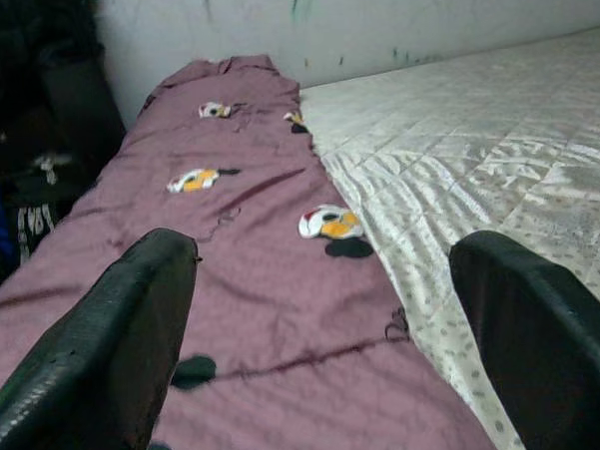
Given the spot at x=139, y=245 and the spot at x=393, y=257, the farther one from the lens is the spot at x=393, y=257.
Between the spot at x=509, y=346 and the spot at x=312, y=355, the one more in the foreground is the spot at x=509, y=346.
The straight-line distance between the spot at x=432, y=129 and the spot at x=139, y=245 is 810 mm.
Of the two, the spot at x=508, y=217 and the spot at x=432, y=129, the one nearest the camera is the spot at x=508, y=217.
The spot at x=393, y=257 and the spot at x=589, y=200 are 256 mm apart.
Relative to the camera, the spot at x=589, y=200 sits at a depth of 499 mm.
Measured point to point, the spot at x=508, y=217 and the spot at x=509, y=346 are 473 mm apart.
